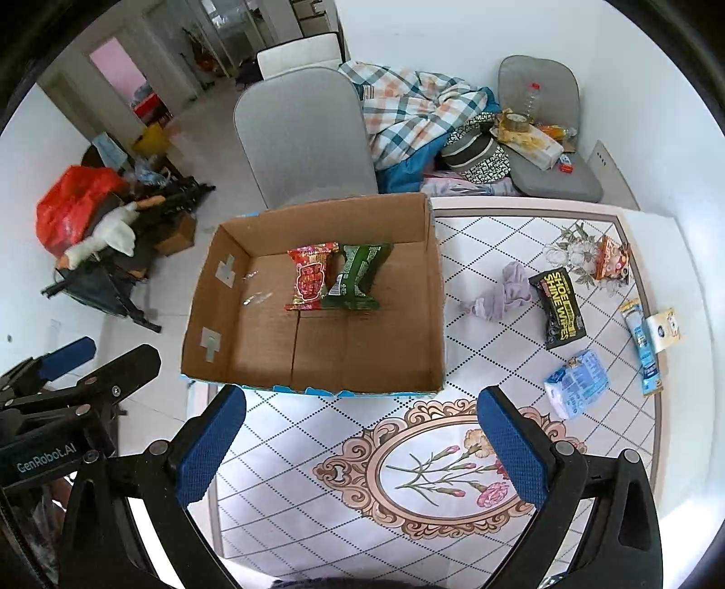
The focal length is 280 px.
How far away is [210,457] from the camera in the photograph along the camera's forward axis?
0.076 m

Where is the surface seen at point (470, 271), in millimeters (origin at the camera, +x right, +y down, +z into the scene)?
(168, -56, 398)

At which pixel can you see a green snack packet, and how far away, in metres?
(357,276), 0.364 metres

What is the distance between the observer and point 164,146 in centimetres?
226.2

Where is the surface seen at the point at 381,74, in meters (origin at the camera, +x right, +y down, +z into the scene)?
(0.081, -0.843, 0.749)

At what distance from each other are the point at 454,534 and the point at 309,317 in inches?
15.28

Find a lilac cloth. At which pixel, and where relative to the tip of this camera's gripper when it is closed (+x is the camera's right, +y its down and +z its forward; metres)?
(502, 291), offset (0.188, -0.058, 0.207)

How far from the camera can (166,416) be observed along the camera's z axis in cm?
118.3

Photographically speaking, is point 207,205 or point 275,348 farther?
point 207,205

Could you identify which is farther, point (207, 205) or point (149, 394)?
point (207, 205)

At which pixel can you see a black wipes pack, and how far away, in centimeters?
(557, 308), 32.9 centimeters

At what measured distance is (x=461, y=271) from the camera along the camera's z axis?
0.401 metres

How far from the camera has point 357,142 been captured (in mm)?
694

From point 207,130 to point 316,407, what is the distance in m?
3.074

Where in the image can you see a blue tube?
[642, 349]

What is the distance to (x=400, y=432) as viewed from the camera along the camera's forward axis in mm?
343

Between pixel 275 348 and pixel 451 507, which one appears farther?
pixel 275 348

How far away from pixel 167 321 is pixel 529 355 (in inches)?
68.06

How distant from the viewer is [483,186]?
34.33 inches

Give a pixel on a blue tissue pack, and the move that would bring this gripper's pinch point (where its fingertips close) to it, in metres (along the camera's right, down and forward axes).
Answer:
(574, 383), offset (0.289, 0.064, 0.155)

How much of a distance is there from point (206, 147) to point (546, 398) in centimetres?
287.6

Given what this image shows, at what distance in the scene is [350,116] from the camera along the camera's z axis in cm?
62.8

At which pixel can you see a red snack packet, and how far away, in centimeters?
[310,276], 41.1 centimeters
